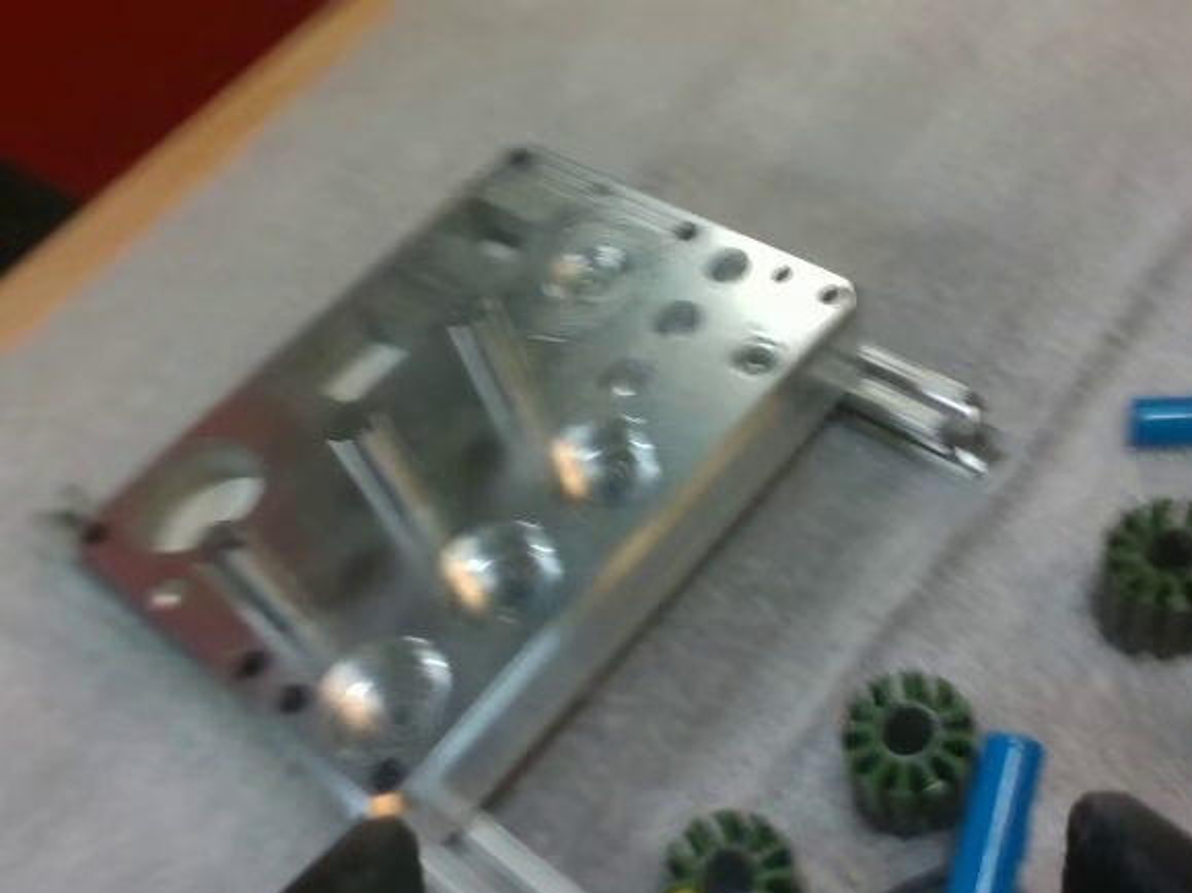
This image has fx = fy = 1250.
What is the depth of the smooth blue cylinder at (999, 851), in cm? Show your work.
Physical span ≈ 1.8 cm
Opposite edges: (959, 844), (1023, 856)
Apparent span = sqrt((1023 - 959)^2 + (856 - 844)^2) = 65 px
Distance from the camera = focal length * physical span / apparent span = 1250 * 1.8 / 65 = 34.6 cm
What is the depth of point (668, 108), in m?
0.62
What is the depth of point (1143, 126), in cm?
55.2
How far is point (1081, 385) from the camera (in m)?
0.48
